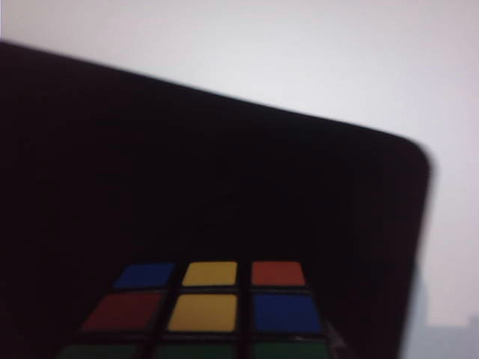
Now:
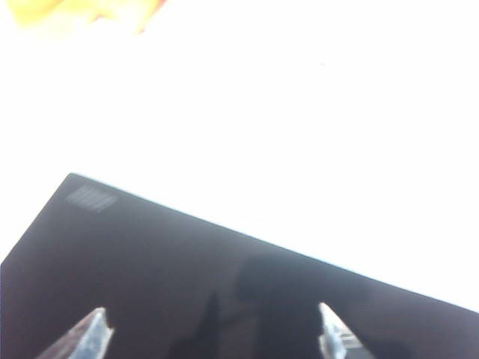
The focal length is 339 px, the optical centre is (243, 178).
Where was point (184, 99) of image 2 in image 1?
out of view
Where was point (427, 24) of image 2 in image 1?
out of view
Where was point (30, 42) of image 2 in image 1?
out of view
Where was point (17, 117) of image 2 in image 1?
out of view
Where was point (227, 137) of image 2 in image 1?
out of view
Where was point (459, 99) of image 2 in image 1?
out of view
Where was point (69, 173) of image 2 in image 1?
out of view
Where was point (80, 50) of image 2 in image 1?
out of view
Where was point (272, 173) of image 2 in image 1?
out of view
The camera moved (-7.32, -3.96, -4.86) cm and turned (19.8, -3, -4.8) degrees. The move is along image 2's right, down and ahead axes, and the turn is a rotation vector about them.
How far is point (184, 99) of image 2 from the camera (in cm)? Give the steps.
Same point in image 1: out of view, so can't triangulate
Depth ≈ 33.4 cm
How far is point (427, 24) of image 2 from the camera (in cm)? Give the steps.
Same point in image 1: out of view, so can't triangulate
Depth ≈ 33.9 cm
